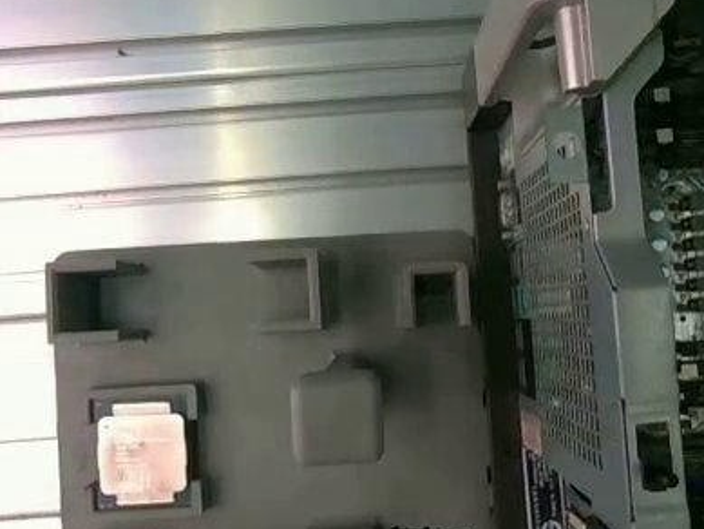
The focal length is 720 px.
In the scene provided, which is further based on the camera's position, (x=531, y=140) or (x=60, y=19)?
(x=60, y=19)

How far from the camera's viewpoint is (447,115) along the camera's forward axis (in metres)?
0.379

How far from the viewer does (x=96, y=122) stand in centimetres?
38.5

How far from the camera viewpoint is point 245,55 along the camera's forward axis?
0.385m

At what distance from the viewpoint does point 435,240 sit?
1.217ft

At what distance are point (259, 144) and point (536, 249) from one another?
0.527 feet

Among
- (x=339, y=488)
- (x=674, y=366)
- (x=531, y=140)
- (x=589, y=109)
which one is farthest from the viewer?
(x=339, y=488)

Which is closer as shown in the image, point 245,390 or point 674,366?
point 674,366

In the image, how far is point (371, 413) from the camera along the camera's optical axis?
0.227 metres

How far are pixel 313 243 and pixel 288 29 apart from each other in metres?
0.115

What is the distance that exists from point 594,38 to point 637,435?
0.118 metres

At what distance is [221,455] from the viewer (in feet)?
1.196

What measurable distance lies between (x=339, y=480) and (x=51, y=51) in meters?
0.271

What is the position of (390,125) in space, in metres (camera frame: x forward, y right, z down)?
(0.380, 0.020, -0.073)

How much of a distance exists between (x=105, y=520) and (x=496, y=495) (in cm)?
19.8

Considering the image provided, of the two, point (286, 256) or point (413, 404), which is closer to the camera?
point (286, 256)

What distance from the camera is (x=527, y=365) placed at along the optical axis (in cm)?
33.0

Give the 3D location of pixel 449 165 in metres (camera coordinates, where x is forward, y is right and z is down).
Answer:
(0.377, 0.052, -0.052)

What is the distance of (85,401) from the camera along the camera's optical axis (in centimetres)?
35.7

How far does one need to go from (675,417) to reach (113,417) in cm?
26.1

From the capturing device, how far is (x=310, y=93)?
0.383m

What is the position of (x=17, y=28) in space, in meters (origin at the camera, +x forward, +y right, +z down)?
(0.389, -0.176, -0.125)

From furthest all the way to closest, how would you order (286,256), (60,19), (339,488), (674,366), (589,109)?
1. (60,19)
2. (339,488)
3. (286,256)
4. (589,109)
5. (674,366)
